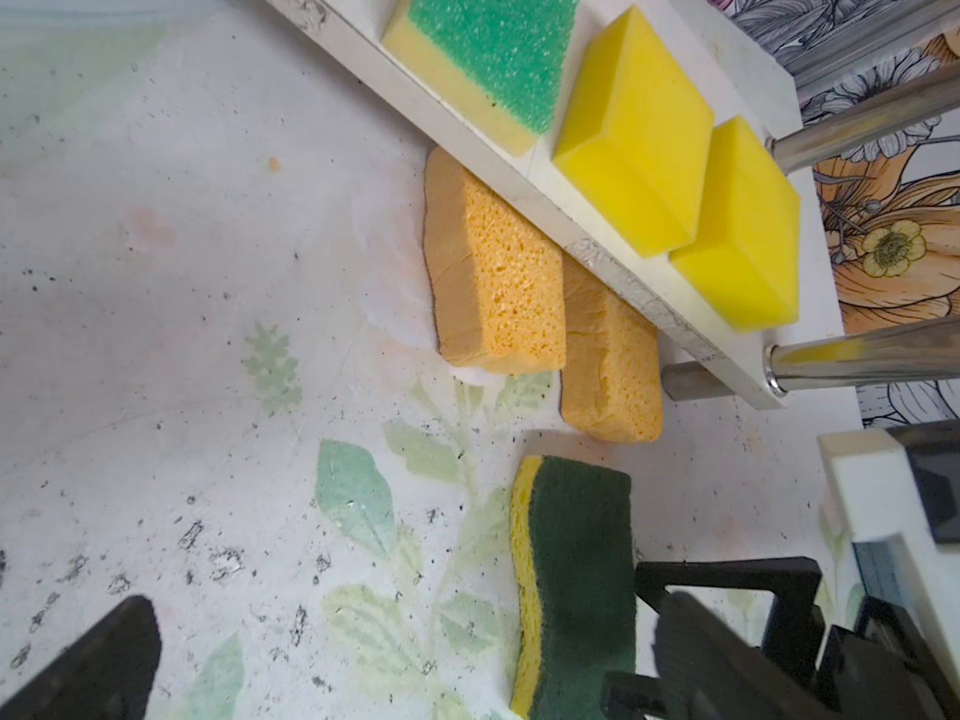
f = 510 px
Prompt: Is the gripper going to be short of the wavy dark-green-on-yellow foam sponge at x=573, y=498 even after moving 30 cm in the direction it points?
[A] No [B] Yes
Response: A

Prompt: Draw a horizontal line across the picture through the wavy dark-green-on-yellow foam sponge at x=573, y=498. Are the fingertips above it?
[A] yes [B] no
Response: B

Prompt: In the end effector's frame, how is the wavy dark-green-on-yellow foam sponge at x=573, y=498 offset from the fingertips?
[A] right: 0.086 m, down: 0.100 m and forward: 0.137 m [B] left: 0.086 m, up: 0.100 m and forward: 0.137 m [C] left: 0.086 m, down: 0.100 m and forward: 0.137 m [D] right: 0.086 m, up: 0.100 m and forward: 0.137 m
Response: A

